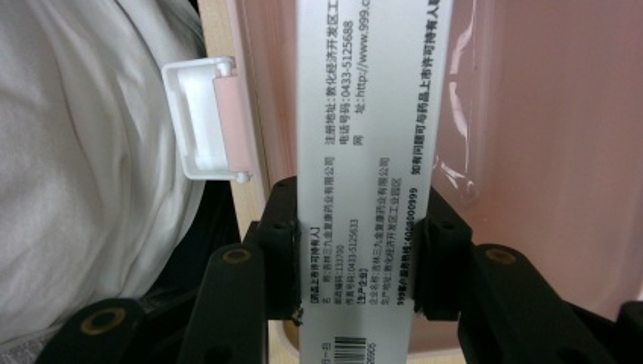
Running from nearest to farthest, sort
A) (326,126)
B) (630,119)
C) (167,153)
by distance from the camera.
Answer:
(326,126), (630,119), (167,153)

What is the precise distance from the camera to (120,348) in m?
0.05

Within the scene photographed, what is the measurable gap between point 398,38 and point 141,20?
0.740 feet

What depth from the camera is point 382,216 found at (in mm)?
79

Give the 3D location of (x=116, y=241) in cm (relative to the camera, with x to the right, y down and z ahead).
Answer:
(-15.9, 4.7, 25.3)

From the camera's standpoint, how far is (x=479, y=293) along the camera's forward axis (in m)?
0.07

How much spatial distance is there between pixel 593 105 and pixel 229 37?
20.7 cm

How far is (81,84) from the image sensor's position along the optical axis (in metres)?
0.21

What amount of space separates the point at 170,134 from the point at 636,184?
0.28m

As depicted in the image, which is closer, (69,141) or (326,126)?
(326,126)

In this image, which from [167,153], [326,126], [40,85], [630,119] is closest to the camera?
[326,126]

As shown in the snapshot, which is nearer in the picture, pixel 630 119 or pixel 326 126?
pixel 326 126

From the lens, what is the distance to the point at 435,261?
75 mm

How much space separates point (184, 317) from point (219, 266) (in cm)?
1.2

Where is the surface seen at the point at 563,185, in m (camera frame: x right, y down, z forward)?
(0.126, 0.002, 0.171)

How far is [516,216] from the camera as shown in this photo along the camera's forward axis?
20.7 centimetres

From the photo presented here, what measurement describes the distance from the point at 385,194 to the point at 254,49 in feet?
0.23

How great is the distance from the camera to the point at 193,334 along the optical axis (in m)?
0.05

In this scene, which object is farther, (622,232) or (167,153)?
(167,153)

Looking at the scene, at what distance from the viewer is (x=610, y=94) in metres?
0.14

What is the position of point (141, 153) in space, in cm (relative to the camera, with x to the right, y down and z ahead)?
(-13.6, -2.1, 24.9)

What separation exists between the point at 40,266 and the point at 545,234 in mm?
296

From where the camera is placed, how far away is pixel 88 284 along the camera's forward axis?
0.25m
